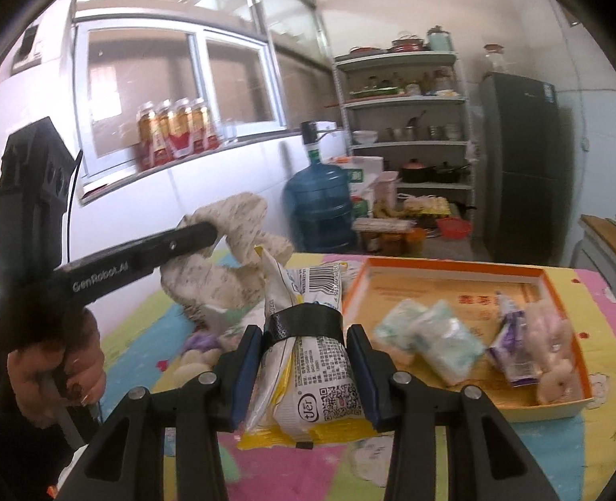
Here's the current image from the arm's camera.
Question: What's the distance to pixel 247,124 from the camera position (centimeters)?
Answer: 94.5 cm

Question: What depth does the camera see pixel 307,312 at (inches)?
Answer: 4.4 in

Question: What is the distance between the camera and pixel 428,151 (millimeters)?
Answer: 1825 mm

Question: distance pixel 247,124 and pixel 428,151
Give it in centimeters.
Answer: 160.8 cm

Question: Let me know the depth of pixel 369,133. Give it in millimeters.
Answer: 1766 mm

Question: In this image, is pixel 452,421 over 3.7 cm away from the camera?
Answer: yes

